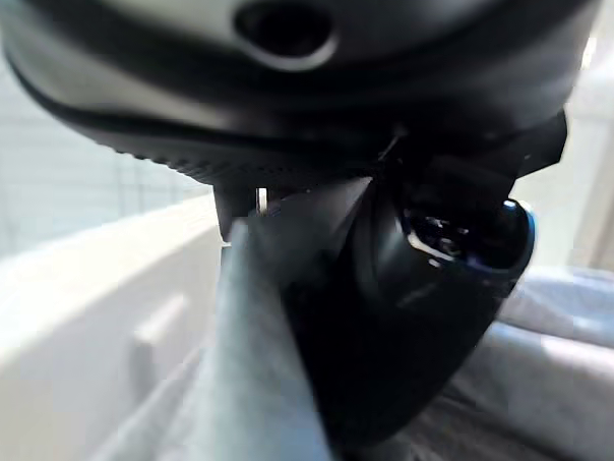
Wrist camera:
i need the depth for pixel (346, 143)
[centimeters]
7 centimeters.
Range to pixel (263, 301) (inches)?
3 inches.
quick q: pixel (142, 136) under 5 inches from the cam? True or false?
True.
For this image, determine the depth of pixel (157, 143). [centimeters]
7 centimeters.
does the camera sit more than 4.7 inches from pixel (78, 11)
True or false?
False.
